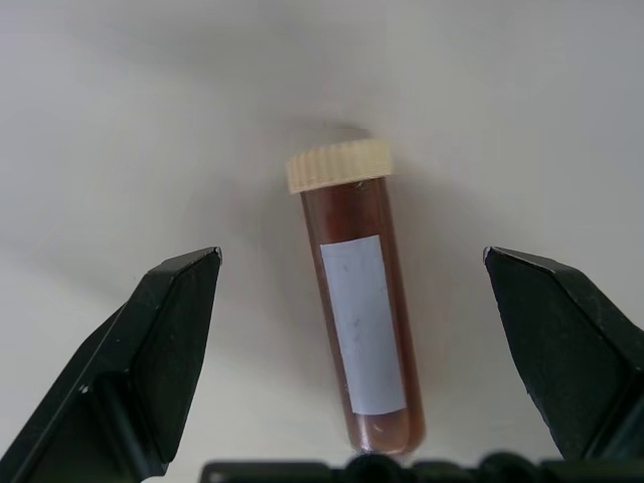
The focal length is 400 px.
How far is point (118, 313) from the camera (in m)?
0.068
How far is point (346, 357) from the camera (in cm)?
12.0
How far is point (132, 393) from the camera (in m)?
0.060
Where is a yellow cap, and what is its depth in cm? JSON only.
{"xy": [360, 160], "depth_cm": 11.3}
